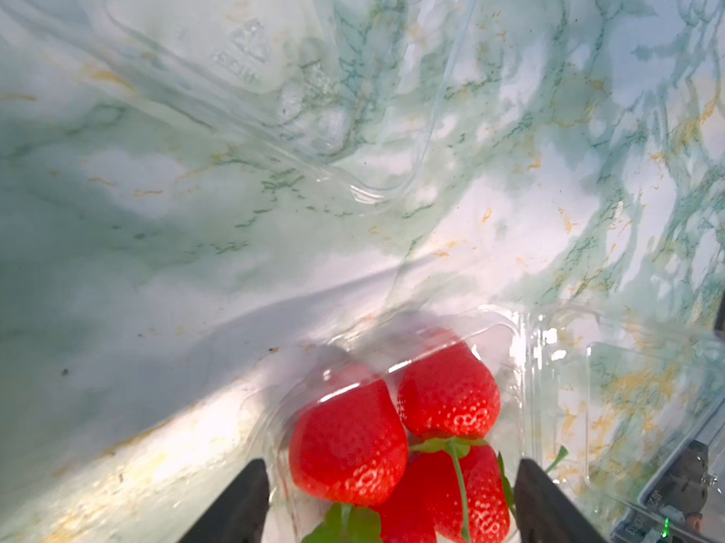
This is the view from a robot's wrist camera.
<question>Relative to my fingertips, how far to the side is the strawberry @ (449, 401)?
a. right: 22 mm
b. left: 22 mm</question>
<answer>a. right: 22 mm</answer>
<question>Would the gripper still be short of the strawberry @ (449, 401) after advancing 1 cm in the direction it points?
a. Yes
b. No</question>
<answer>a. Yes</answer>
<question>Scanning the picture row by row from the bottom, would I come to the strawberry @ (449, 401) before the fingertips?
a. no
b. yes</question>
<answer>a. no</answer>
